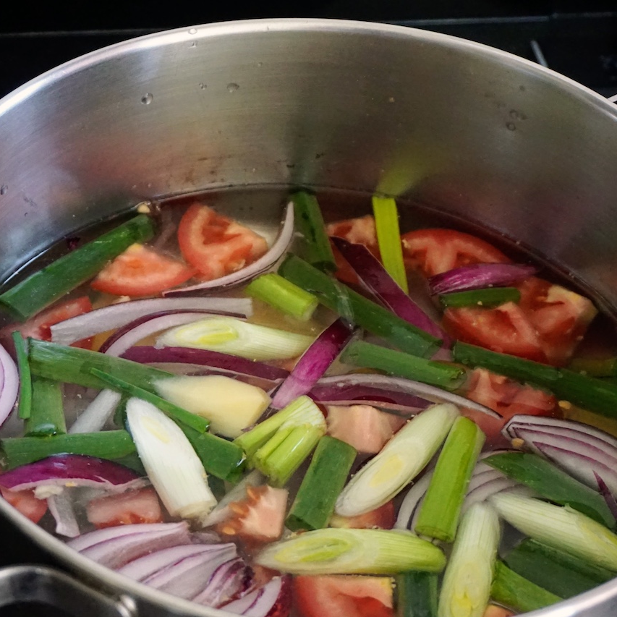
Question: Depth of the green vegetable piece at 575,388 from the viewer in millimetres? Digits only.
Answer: 550

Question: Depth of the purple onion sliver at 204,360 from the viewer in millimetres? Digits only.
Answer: 552

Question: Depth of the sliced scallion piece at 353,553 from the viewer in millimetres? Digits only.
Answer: 489

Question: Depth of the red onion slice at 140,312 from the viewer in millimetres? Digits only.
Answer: 566

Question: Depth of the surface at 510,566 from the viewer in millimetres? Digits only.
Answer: 499

